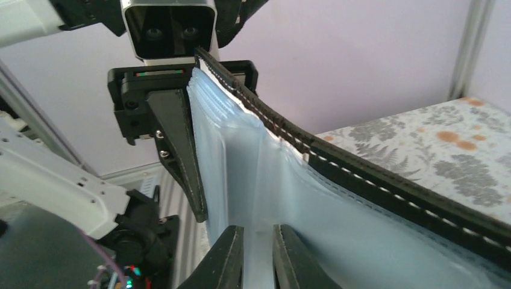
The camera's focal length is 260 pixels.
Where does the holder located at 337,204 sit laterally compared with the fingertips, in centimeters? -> right: 2.0 centimetres
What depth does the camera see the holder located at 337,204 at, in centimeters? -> approx. 6.9 centimetres
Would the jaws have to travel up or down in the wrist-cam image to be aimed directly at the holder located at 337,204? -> up
